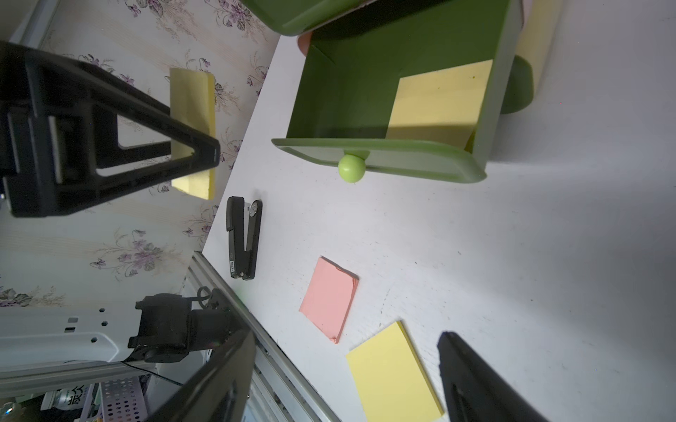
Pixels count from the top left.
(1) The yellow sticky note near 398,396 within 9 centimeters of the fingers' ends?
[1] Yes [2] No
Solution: [2] No
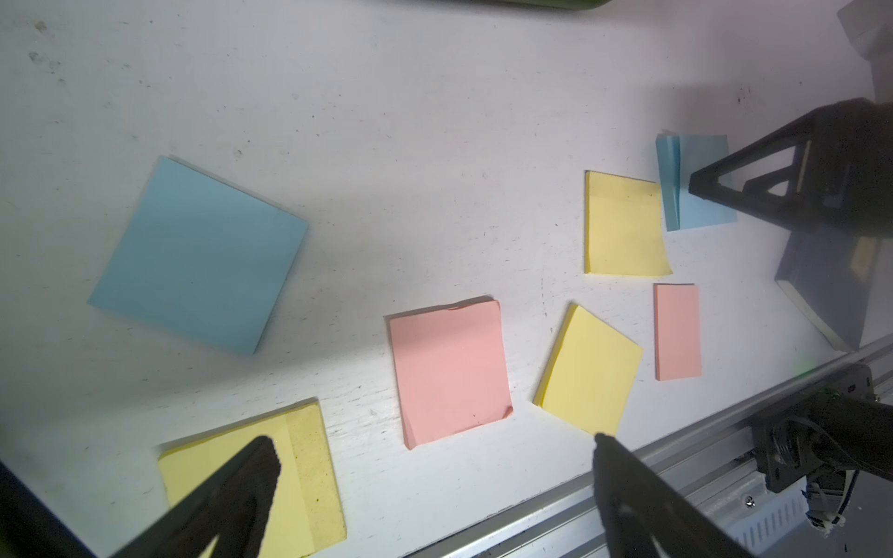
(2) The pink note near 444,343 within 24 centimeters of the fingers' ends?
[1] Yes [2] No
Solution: [1] Yes
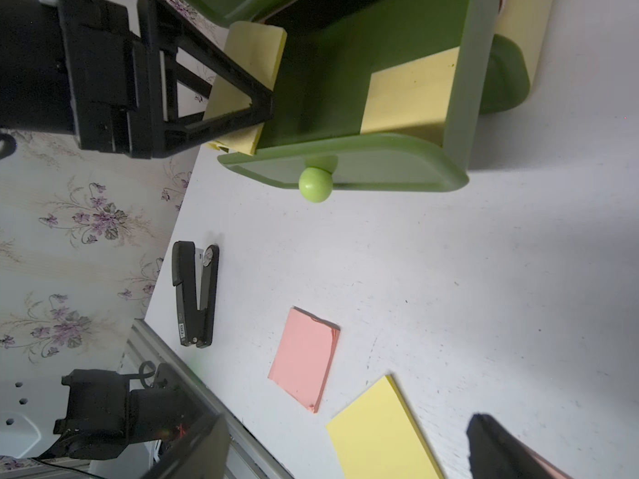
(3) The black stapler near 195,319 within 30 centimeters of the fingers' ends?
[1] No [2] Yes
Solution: [1] No
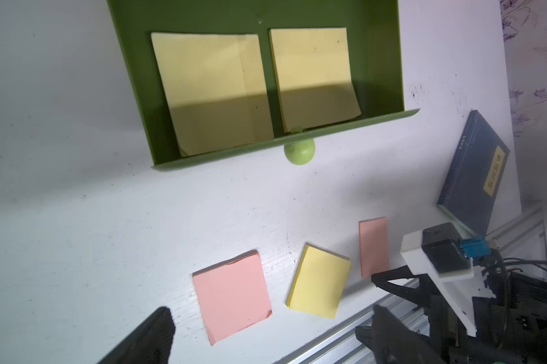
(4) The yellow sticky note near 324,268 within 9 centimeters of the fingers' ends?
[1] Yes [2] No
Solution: [2] No
